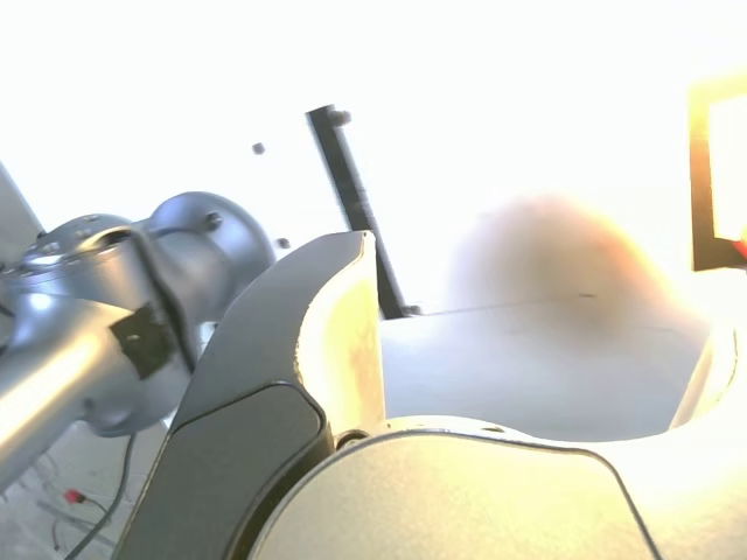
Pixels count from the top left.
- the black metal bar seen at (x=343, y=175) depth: 28.9 cm
